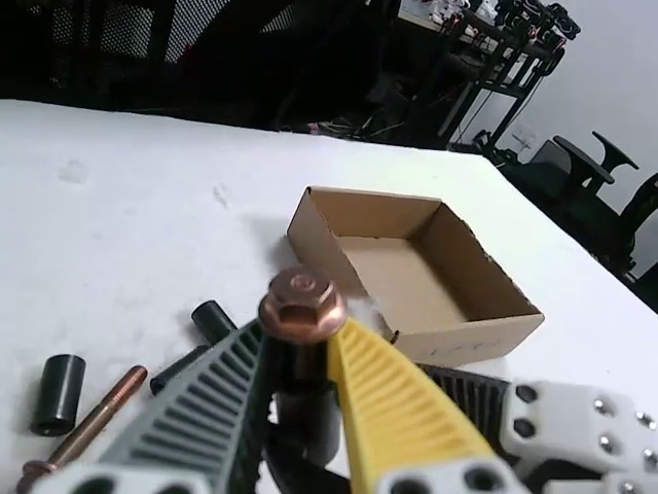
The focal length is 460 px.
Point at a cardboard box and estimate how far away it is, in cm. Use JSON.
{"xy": [452, 341], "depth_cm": 30.7}
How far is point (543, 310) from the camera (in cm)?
45.7
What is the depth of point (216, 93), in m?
0.632
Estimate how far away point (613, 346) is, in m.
0.456
